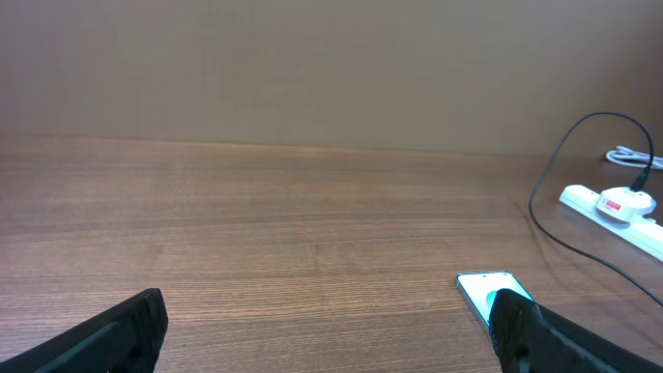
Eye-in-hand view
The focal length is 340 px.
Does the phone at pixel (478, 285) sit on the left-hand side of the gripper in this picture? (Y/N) N.
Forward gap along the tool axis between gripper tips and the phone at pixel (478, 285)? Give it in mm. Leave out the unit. 194
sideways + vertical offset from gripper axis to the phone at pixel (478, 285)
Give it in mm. right 150; down 170
